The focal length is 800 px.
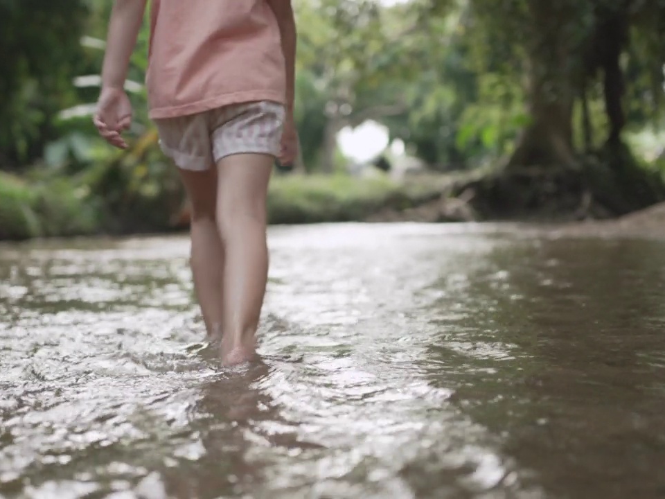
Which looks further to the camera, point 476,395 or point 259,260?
point 259,260

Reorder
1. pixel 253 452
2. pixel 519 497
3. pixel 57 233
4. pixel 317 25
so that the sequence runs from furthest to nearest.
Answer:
pixel 317 25 → pixel 57 233 → pixel 253 452 → pixel 519 497

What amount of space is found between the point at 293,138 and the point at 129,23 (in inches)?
23.9

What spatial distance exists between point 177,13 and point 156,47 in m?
0.11

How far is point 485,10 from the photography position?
10437mm

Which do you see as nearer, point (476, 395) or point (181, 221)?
point (476, 395)

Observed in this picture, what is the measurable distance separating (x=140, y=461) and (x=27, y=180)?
11.7m

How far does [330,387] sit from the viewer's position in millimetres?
1583

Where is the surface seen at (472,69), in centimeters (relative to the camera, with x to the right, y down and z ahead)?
(235, -302, 1361)

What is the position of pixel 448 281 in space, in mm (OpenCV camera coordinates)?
(521, 145, 3641)

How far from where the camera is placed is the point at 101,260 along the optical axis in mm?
5863

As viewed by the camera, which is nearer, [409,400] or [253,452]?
[253,452]

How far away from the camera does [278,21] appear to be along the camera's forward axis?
7.34ft

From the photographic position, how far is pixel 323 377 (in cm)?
168

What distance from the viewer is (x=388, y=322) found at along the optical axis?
2465mm

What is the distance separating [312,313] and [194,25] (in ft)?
3.71

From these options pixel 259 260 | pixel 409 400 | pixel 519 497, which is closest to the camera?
pixel 519 497

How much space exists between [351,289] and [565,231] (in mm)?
4919

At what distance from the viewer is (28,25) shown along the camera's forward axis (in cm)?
1150

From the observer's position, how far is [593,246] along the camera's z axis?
18.2ft

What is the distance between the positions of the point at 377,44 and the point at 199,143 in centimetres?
1277

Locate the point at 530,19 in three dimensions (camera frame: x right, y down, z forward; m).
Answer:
(2.41, -2.79, 9.87)

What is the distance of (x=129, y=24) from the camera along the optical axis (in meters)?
2.16
